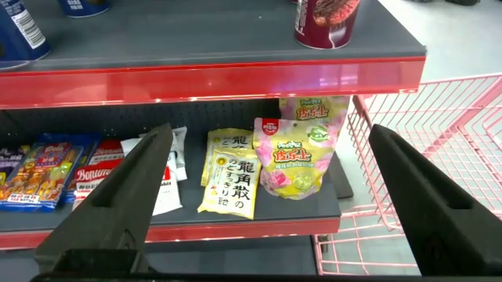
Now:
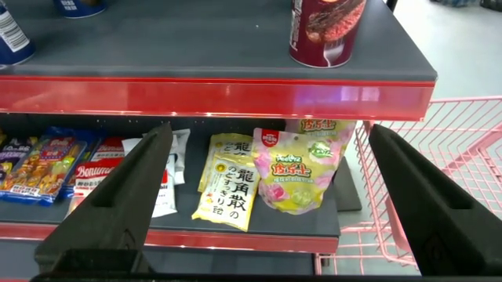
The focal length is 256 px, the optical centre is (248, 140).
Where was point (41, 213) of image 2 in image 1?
[42, 220]
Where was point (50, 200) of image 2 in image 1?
[51, 205]
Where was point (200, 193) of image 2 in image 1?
[203, 186]
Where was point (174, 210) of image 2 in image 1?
[179, 205]
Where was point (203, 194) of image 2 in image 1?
[207, 187]
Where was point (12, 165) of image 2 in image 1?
[6, 175]
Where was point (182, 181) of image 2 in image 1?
[184, 177]
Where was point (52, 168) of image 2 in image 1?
[50, 174]
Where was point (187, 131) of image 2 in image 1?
[184, 129]
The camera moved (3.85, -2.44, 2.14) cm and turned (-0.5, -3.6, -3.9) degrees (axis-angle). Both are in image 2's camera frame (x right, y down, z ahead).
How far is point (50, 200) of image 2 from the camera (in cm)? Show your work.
Match in image 1: (51, 205)
Lens distortion: small
With the camera's turn undone = (51, 205) rotated by (0.5, 3.6, 3.9) degrees = (72, 187)
Shift in x = 72 - 50 = 22 px
Pixels from centre = 72 - 248 = -176 px
Depth = (focal length * move right - pixels from centre * move ahead) / shift = (256 * 3.85 - (-176) * 2.14) / 22 = (985.6 - (-376.64)) / 22 = 1362.24 / 22 = 61.9 cm
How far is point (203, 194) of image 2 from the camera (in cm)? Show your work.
Match in image 1: (207, 187)
Lens distortion: small
With the camera's turn undone = (207, 187) rotated by (0.5, 3.6, 3.9) degrees = (220, 182)
Shift in x = 220 - 203 = 17 px
Pixels from centre = 220 - 248 = -28 px
Depth = (focal length * move right - pixels from centre * move ahead) / shift = (256 * 3.85 - (-28) * 2.14) / 17 = (985.6 - (-59.92)) / 17 = 1045.52 / 17 = 61.5 cm
